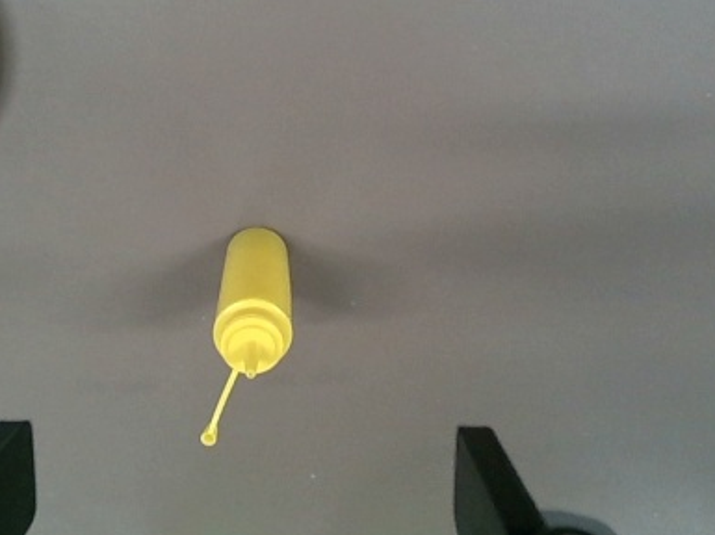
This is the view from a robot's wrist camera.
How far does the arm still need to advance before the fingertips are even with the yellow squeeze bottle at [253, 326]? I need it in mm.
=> 248 mm
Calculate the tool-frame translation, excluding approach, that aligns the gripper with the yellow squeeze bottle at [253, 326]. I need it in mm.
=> 12 mm left and 54 mm down
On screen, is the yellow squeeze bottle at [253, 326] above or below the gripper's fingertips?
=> above
